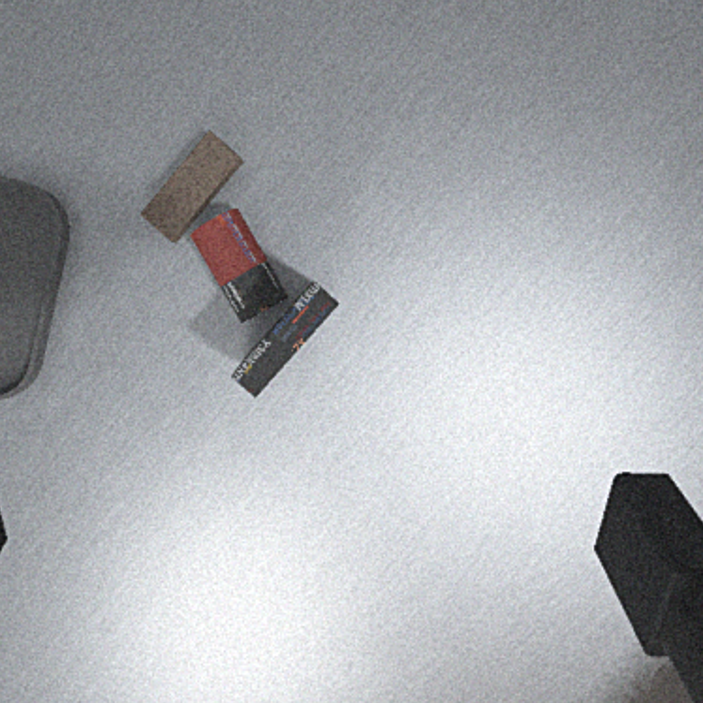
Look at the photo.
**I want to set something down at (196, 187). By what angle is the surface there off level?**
1 deg

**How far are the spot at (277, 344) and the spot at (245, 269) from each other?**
0.068m

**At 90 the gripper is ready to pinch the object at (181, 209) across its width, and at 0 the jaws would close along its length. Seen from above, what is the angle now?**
50 deg

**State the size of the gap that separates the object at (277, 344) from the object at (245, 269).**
0.005m

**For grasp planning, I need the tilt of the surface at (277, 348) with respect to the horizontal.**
0 deg

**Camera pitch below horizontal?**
83 deg

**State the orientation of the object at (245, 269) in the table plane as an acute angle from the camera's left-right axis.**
60 deg

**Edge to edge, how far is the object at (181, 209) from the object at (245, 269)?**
0.007m

